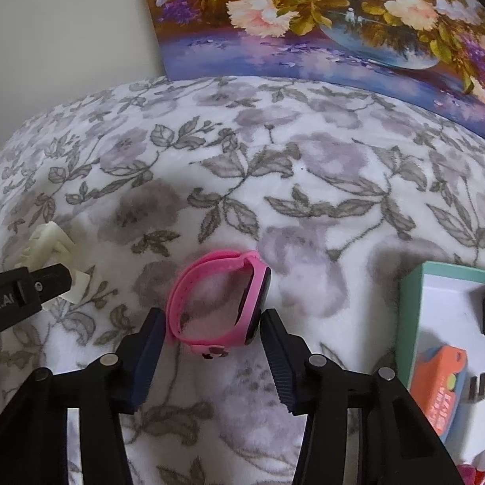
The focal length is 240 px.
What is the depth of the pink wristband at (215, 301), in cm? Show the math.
Real size ≈ 5.8 cm
Edge pixels: (201, 354), (230, 250)
Size in pixels = sqrt((230 - 201)^2 + (354 - 250)^2) = 108 px
Depth = focal length * real size / size in pixels = 240 * 5.8 / 108 = 12.9 cm
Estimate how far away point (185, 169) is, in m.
0.188
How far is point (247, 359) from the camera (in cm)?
12.5
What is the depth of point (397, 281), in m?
0.121
